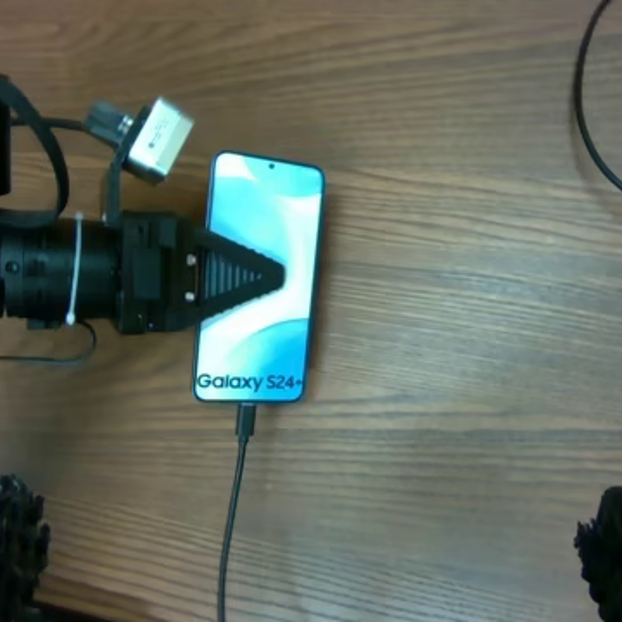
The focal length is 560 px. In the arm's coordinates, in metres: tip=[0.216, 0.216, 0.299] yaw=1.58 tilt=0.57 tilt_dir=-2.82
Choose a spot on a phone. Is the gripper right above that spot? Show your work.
Phone: pixel (266, 190)
Where the gripper would land: (412, 407)
Offset right in the picture ~ -0.088 m
Offset up in the picture ~ 0.140 m
Picture right, in the arm's axes = (cos(yaw), sin(yaw)) = (cos(1.58), sin(1.58)) = (-0.009, 1.000)
Picture up, in the arm's axes = (-sin(yaw), cos(yaw)) = (-1.000, -0.009)
Move = offset right * picture right + offset up * picture up = -0.088 * (-0.009, 1.000) + 0.140 * (-1.000, -0.009) = (-0.139, -0.089) m
Target = tip + move = (0.216, 0.216) + (-0.139, -0.089) = (0.077, 0.127) m
Distance to move = sqrt((-0.139)**2 + (-0.089)**2) = 0.165 m
Lined up (within 0.02 m)? 0.165 >= 0.02, so no
